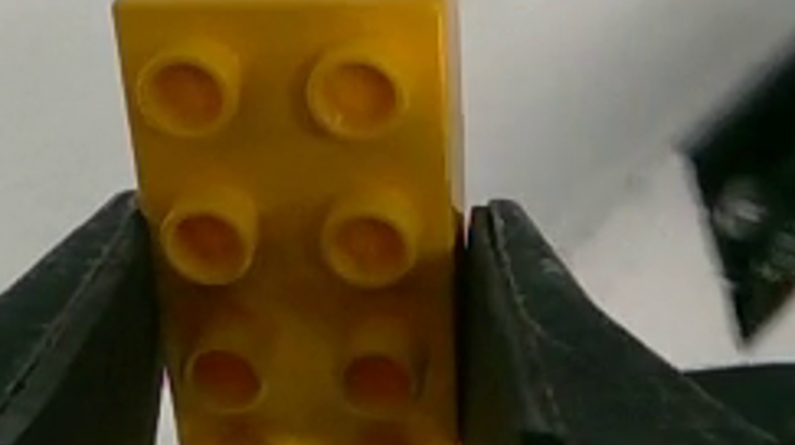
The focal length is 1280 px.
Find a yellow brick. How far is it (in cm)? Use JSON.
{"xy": [296, 60], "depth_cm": 12.0}
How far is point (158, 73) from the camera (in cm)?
12.3
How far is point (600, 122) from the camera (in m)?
0.503
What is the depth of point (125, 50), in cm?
12.2
